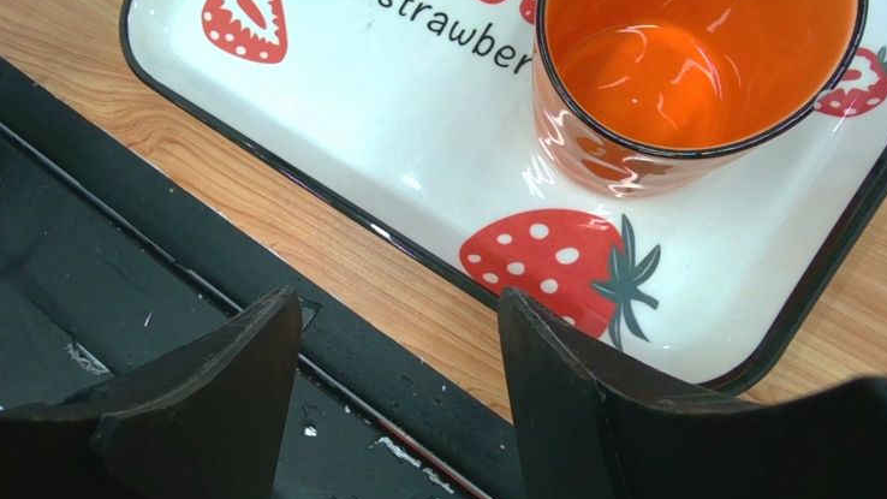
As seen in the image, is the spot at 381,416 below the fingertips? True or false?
true
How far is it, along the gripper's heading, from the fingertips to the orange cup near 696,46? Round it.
12 cm
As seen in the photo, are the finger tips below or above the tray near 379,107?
below
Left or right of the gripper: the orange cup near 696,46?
right
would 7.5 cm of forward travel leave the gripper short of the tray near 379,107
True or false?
true
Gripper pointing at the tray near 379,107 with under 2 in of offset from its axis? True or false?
true
